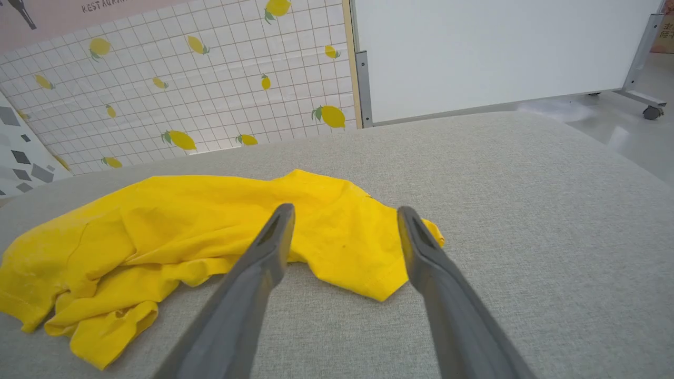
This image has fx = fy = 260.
Input: Say whether pixel [165, 237] sits closer to the lens than the pale pink poster at [63, 13] does.
Output: Yes
Input: Say whether the lemon-patterned grid panel at [210, 95] sits closer to the lens than pixel [126, 156] does.
Output: Yes
Input: Say whether pixel [302, 20] sits closer to the lens than pixel [87, 123] does.
Output: Yes
Input: Estimate the distance from the camera to pixel [457, 239]. I need it in inches. Reply in plain English.
Output: Its depth is about 8.6 inches.
Input: From this vantage point, how far off is pixel [132, 272] in inches? Reply in plain English.
Output: The camera is 8.5 inches from pixel [132, 272].
Input: So how far is the pale pink poster at [63, 13] from the lemon-patterned grid panel at [210, 95] in inches? Reply in plain English.
Output: The distance is about 18.2 inches.
Input: How far is pixel [189, 239] to pixel [87, 123] in inches? Reply in plain English.
Output: Best guess: 43.1 inches.
